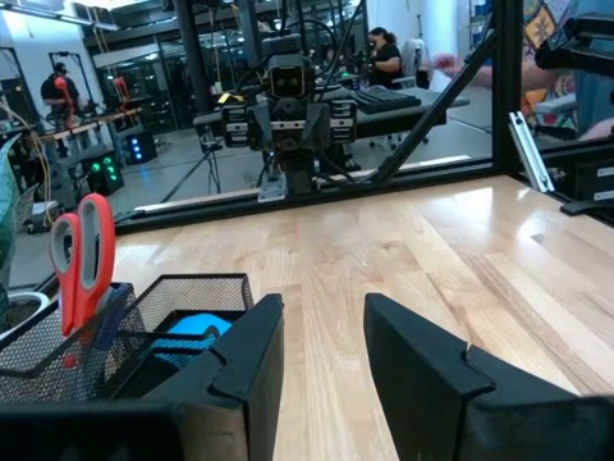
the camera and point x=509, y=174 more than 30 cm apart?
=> Yes
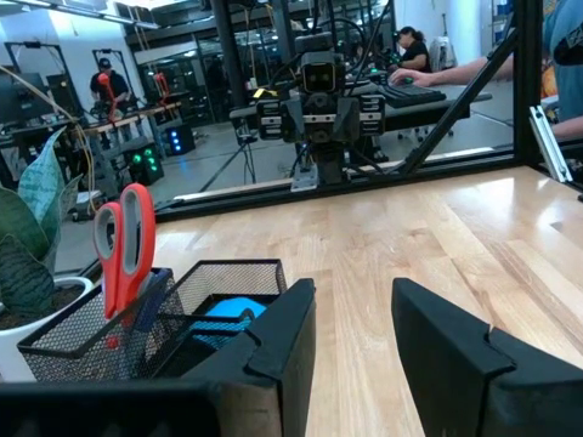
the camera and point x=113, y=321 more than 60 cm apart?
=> No
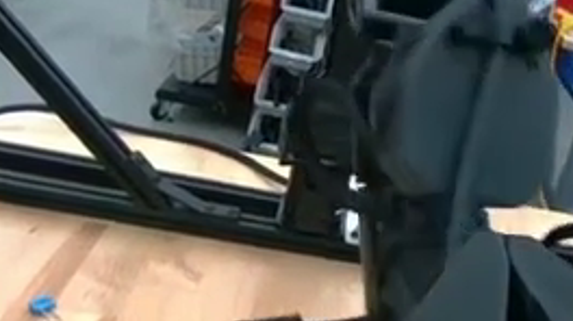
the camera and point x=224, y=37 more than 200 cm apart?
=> Yes
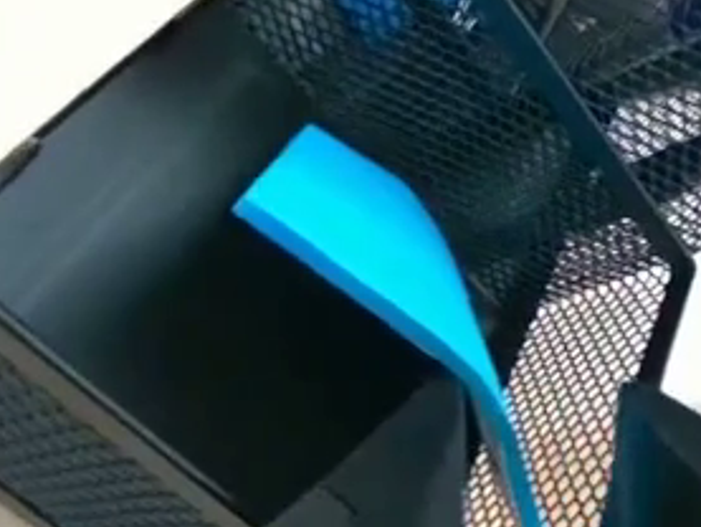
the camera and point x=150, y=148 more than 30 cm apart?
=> No
